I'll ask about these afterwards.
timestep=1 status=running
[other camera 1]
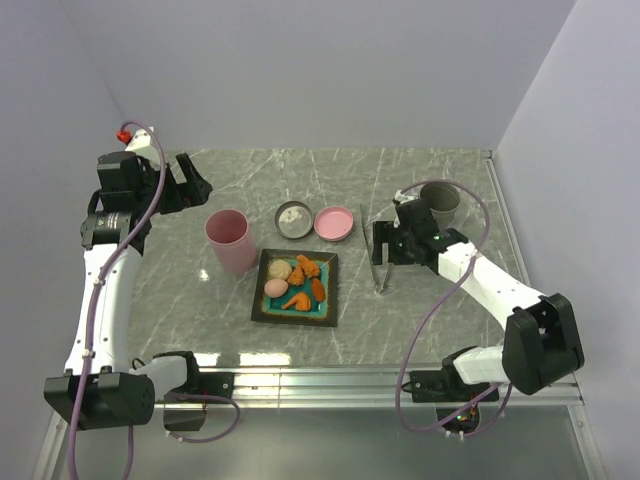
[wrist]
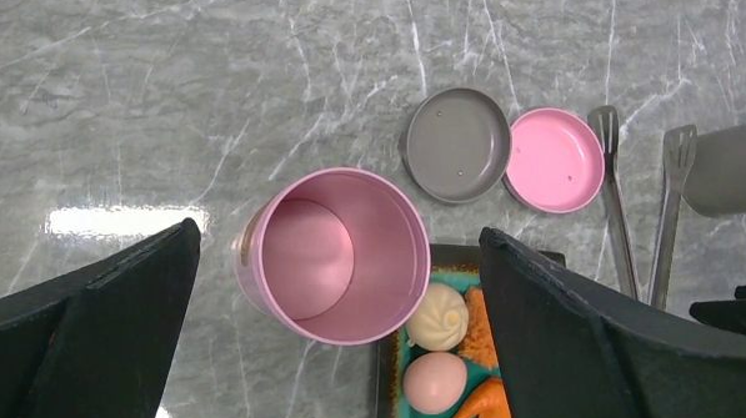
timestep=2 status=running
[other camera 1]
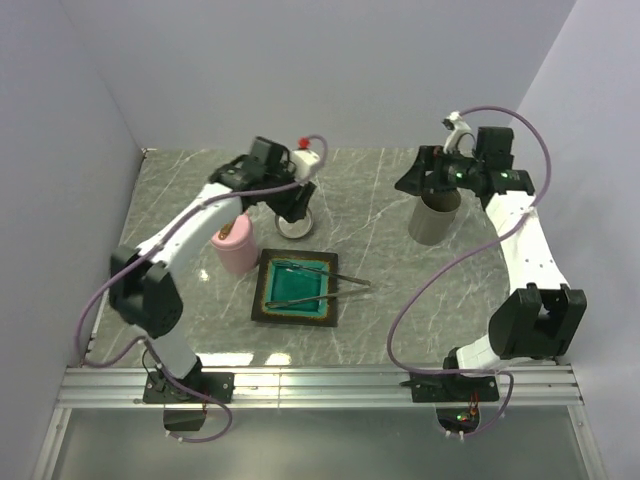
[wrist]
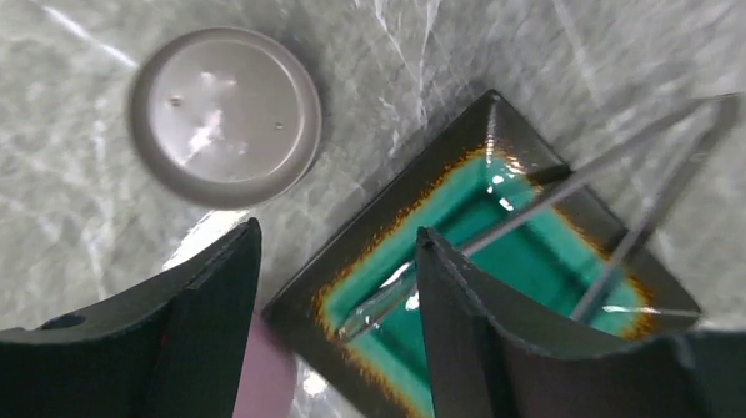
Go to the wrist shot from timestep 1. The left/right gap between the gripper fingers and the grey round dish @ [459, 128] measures 104 mm to the right.
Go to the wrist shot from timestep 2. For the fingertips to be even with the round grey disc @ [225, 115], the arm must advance 150 mm.
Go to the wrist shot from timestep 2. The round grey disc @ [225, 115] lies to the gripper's left.
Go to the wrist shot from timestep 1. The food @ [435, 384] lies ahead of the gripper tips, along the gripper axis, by 44 mm.
